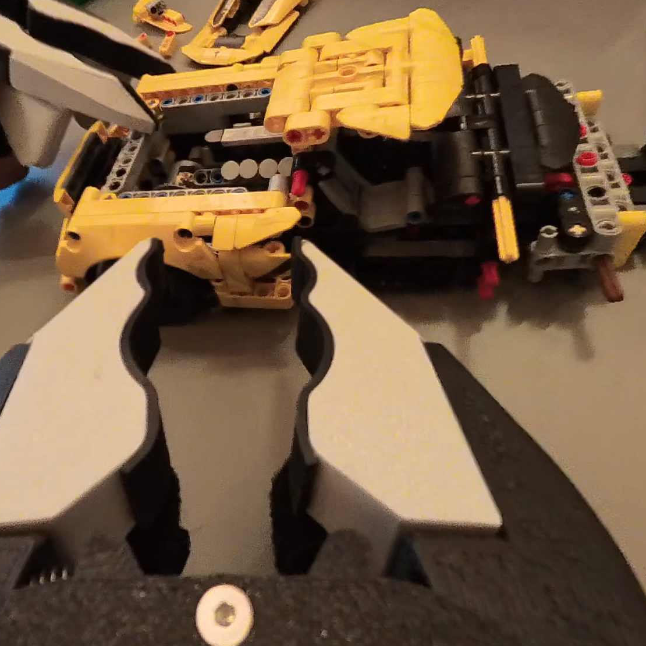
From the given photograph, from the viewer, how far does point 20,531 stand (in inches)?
2.25

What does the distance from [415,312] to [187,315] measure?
0.303ft

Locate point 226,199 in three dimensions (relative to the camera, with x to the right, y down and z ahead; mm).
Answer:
(-36, -45, 163)

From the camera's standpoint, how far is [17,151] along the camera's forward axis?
0.204 m

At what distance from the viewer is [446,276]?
192mm

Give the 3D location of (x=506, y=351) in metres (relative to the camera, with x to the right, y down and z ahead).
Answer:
(0.061, 0.009, 0.180)

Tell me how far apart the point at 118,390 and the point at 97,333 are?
0.70 inches

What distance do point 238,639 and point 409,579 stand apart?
2.6 cm

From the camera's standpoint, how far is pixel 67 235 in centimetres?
17.2

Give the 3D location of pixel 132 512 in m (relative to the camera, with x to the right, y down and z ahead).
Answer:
(-0.030, 0.029, 0.069)

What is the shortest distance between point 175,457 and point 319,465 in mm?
116

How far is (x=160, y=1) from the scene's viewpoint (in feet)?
1.131

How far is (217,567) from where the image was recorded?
0.151 metres

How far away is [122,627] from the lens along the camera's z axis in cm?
4.7

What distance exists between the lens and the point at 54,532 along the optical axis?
5.8 cm

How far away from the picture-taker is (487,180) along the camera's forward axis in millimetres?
169
